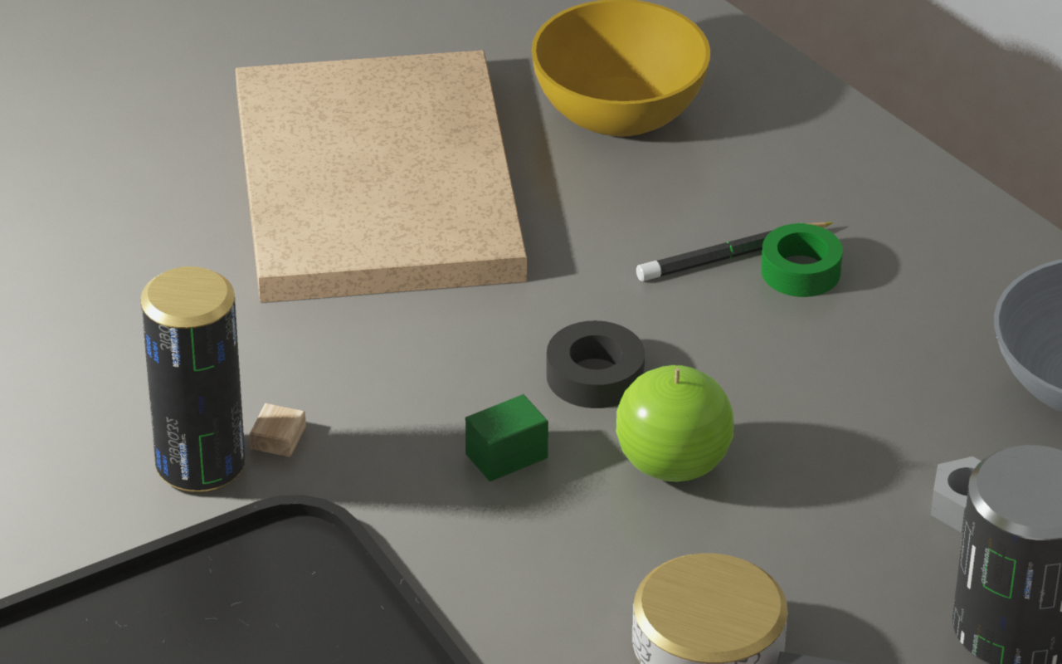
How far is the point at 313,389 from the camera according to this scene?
2.06 metres

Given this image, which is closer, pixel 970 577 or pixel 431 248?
pixel 970 577

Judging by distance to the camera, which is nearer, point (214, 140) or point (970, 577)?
point (970, 577)

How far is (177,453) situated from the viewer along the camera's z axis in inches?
77.63

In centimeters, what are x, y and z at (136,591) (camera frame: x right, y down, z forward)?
(-22.3, 14.7, 192.7)

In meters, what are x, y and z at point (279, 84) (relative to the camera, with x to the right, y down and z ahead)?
(-0.167, -0.165, 2.264)

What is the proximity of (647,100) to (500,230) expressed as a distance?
14.0cm

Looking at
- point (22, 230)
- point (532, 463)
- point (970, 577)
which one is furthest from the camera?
point (22, 230)

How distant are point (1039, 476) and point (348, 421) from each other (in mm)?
432

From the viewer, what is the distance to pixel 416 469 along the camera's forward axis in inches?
79.16

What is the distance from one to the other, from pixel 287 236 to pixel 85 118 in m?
0.21

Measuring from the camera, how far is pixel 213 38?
7.678 feet

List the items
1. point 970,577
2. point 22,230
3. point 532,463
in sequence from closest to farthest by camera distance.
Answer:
point 970,577 → point 532,463 → point 22,230

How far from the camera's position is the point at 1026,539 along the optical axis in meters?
1.82

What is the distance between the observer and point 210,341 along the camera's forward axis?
1.92m

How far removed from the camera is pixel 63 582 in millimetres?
1920

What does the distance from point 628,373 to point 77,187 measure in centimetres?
40.8

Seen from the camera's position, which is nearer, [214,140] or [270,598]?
[270,598]

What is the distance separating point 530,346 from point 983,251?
0.30 meters

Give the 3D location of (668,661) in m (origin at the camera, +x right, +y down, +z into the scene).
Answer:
(0.075, 0.180, 1.860)

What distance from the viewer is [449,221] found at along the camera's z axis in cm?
215.5

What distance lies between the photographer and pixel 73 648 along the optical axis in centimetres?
189.3

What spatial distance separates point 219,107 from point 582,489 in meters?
0.44
